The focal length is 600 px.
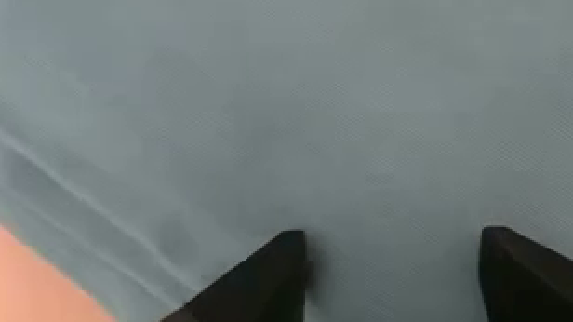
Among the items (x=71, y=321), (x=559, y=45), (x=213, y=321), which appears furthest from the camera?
(x=71, y=321)

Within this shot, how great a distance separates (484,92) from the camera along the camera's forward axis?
111 millimetres

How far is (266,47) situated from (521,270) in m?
0.063

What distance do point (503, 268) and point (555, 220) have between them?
0.98 inches

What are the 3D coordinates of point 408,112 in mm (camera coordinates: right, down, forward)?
(23, -9, 113)

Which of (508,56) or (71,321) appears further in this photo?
(71,321)

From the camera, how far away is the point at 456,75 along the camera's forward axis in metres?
0.112

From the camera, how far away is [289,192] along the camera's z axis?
11.6cm

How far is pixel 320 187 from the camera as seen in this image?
0.115 metres

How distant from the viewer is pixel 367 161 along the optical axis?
0.371 ft

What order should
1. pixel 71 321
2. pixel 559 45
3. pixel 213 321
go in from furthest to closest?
pixel 71 321
pixel 559 45
pixel 213 321

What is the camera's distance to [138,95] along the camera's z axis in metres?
0.123

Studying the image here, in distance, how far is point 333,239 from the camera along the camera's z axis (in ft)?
0.373

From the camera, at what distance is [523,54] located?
0.110 metres

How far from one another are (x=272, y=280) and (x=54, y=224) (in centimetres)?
6.5

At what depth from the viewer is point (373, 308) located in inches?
4.42

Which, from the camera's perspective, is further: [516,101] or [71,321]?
[71,321]

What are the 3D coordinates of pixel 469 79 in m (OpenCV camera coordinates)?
(0.035, -0.016, 0.112)

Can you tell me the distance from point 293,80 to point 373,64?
16 mm

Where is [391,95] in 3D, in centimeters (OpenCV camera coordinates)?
(2.0, -1.2, 11.4)

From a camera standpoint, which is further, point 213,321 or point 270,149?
point 270,149
